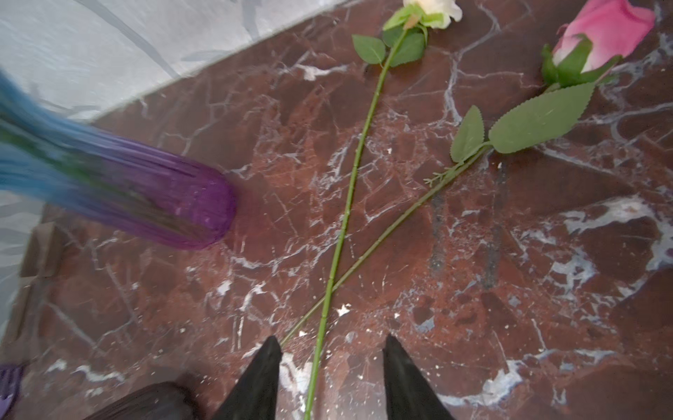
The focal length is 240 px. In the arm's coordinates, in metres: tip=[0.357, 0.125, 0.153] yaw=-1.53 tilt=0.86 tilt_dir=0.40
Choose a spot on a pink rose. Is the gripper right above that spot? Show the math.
Pink rose: pixel (605, 31)
Where the gripper would land: (385, 317)
Gap right in the picture ≈ 0.185 m
Gap up in the picture ≈ 0.190 m
Picture right, in the arm's axes = (cos(yaw), sin(yaw)) = (cos(-1.53), sin(-1.53)) = (0.041, -0.999)
Picture up, in the arm's axes = (-sin(yaw), cos(yaw)) = (0.999, 0.041)
Move = gap right × picture right + gap up × picture up = 0.185 × (0.041, -0.999) + 0.190 × (0.999, 0.041) = (0.197, -0.177) m
Goal = tip + move = (0.357, 0.125) + (0.197, -0.177) = (0.554, -0.052) m
Distance to move = √(0.197² + (-0.177)²) = 0.265 m
Lined up (within 0.02 m)? 0.265 ≥ 0.02, so no
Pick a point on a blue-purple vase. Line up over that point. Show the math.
Blue-purple vase: pixel (153, 196)
Where the gripper would land: (385, 317)
Gap right in the picture ≈ -0.203 m
Gap up in the picture ≈ 0.108 m
Picture right, in the arm's axes = (cos(yaw), sin(yaw)) = (cos(-1.53), sin(-1.53)) = (0.041, -0.999)
Picture up, in the arm's axes = (-sin(yaw), cos(yaw)) = (0.999, 0.041)
Move = gap right × picture right + gap up × picture up = -0.203 × (0.041, -0.999) + 0.108 × (0.999, 0.041) = (0.100, 0.207) m
Goal = tip + move = (0.357, 0.125) + (0.100, 0.207) = (0.457, 0.332) m
Distance to move = √(0.100² + 0.207²) = 0.230 m
Lined up to begin with (within 0.02 m)? 0.230 ≥ 0.02, so no
